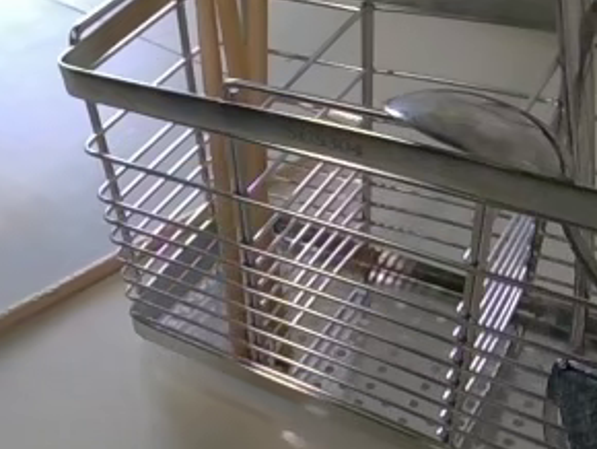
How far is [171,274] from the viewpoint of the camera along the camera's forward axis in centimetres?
34.7

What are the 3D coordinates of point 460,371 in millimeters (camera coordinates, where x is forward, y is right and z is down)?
(263, 50, 46)

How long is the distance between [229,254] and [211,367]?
0.185 ft

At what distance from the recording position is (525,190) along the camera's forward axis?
20.1 cm

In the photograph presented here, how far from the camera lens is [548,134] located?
0.669 feet

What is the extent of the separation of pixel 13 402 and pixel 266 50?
177 mm

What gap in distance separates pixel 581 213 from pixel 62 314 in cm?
24.7

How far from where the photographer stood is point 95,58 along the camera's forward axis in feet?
0.910

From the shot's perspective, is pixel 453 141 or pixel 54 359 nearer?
pixel 453 141

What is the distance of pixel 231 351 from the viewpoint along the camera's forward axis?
33.6cm

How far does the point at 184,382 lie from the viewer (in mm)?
334

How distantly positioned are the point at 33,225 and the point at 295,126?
0.247 metres

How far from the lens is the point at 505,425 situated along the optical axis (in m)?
0.292

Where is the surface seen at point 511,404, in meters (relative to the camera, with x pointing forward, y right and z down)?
(0.293, 0.073, 0.063)

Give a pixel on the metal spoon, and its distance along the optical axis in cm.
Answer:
(486, 128), 20.4 cm

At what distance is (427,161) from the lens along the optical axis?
20.7 centimetres
